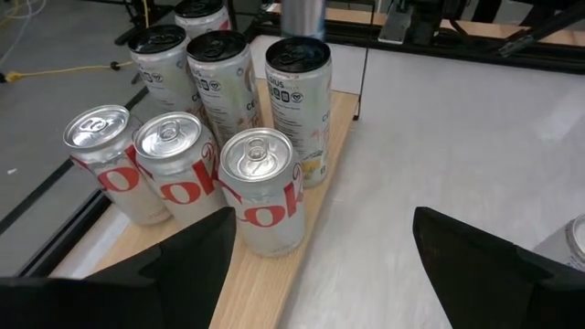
1. Is the Coke cans at pixel (265, 187) to the gripper's left or to its right?
Left.
2. Given the gripper's current pointing direction, how far ahead of the fingertips is the Coke cans at pixel (265, 187)? Use inches. No need to be exact.
~4 inches.
